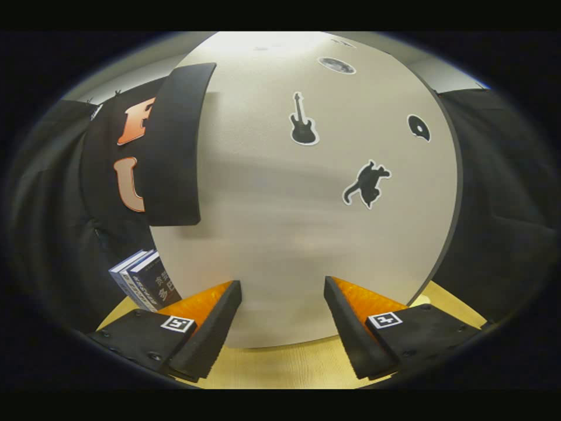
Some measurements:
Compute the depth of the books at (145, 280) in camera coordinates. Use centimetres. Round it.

About 31 centimetres

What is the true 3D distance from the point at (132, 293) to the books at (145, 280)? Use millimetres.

About 61 millimetres

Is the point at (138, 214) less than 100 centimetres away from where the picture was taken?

Yes

